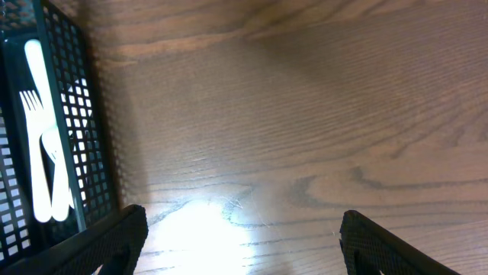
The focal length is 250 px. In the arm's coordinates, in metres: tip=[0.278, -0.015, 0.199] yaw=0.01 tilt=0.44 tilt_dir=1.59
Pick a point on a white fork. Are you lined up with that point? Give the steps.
White fork: at (34, 111)
Going straight down, the gripper lands at: (242, 166)
Error right in the image ~ -0.249 m
Error up in the image ~ 0.065 m
Image right, in the arm's axes = (cos(yaw), sin(yaw)) = (cos(0.01), sin(0.01)) = (1.000, 0.010)
Image up, in the arm's axes = (-sin(yaw), cos(yaw)) = (-0.010, 1.000)
Move = error right * image right + error up * image up = -0.249 * (1.000, 0.010) + 0.065 * (-0.010, 1.000) = (-0.250, 0.063) m
Target = tip + move = (0.278, -0.015) + (-0.250, 0.063) = (0.028, 0.048) m
Length of the move = sqrt((-0.250)**2 + 0.063**2) = 0.258 m
Lined up (within 0.02 m)? 0.258 >= 0.02, so no
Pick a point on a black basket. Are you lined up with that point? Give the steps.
Black basket: at (36, 239)
Going straight down, the gripper lands at: (242, 166)
Error right in the image ~ -0.251 m
Error up in the image ~ -0.090 m
Image right, in the arm's axes = (cos(yaw), sin(yaw)) = (cos(0.01), sin(0.01)) = (1.000, 0.010)
Image up, in the arm's axes = (-sin(yaw), cos(yaw)) = (-0.010, 1.000)
Move = error right * image right + error up * image up = -0.251 * (1.000, 0.010) + (-0.090) * (-0.010, 1.000) = (-0.250, -0.093) m
Target = tip + move = (0.278, -0.015) + (-0.250, -0.093) = (0.028, -0.108) m
Length of the move = sqrt((-0.250)**2 + (-0.093)**2) = 0.267 m
Lined up (within 0.02 m)? 0.267 >= 0.02, so no
